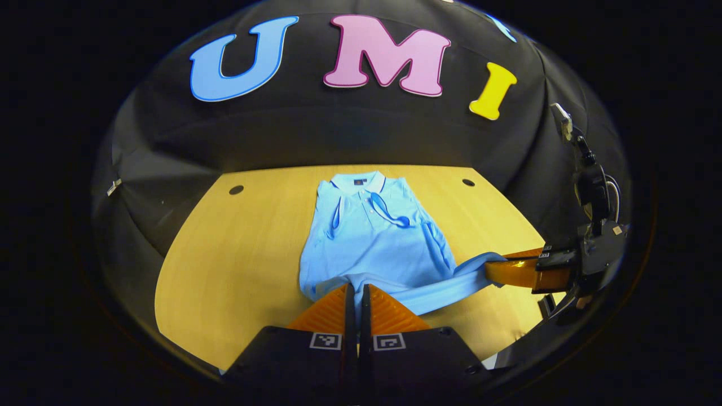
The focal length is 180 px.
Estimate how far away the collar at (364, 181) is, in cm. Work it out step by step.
True size ≈ 16.7 cm
Opposite edges: (331, 183), (384, 181)
Size in pixels = sqrt((384 - 331)^2 + (183 - 181)^2) = 53 px
Depth = focal length * true size / size in pixels = 180 * 16.7 / 53 = 56.7 cm
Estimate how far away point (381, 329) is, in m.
0.076
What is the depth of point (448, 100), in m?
0.421
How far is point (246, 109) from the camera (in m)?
0.355
